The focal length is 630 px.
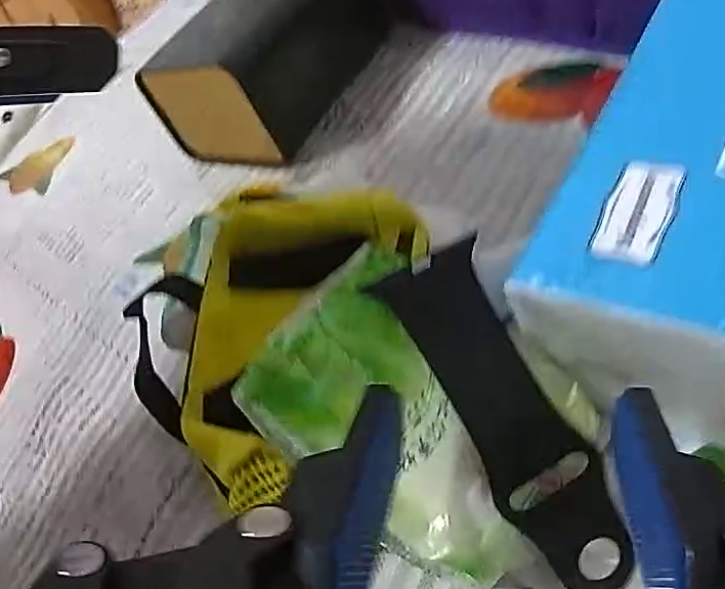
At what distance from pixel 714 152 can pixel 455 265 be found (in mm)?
67

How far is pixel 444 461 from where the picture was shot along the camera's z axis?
140 mm

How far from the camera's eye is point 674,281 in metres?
0.11

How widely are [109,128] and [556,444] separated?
390mm

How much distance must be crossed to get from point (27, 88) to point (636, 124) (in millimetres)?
163

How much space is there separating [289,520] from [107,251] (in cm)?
26.8

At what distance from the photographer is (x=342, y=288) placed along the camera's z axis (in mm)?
150

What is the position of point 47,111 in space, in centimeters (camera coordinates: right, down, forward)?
(-29.2, -15.2, 50.3)

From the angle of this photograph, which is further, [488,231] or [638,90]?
[488,231]

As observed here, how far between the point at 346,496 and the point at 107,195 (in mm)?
318

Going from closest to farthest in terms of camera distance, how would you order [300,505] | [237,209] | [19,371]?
1. [300,505]
2. [237,209]
3. [19,371]

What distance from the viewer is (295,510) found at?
0.09 m

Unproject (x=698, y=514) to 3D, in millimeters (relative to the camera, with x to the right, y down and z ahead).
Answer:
(45, 32, 74)

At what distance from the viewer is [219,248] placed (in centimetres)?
20.7

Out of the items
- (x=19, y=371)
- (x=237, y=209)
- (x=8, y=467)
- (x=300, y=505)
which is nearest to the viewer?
(x=300, y=505)

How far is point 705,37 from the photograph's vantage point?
151 mm

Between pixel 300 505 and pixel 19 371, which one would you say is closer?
pixel 300 505

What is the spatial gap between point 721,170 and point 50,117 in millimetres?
528

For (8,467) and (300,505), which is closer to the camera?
(300,505)

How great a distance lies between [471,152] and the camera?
9.79 inches

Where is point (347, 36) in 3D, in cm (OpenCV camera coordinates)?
(-1.1, -12.9, 30.1)

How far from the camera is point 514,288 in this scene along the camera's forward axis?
5.31 inches

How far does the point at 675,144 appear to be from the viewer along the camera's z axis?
0.432 ft
